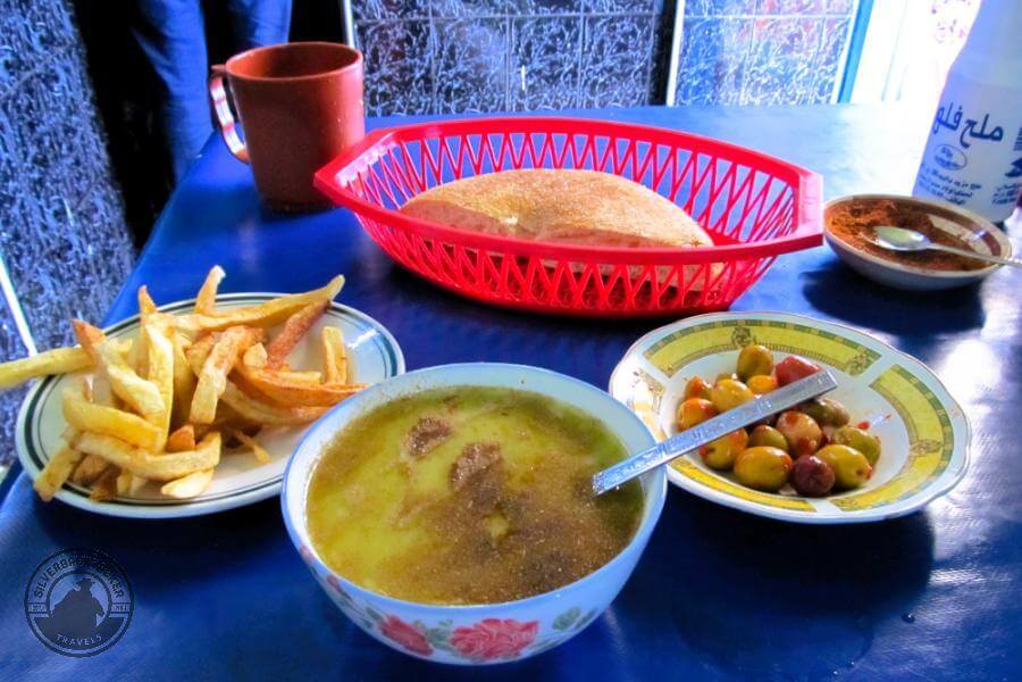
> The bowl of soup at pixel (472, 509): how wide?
13.6 centimetres.
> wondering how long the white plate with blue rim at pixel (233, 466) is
17.1 centimetres.
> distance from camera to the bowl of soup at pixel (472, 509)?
37.3 centimetres.
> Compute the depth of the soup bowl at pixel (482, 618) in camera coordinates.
32.7 centimetres.
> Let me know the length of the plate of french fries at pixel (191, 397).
16.8 centimetres.
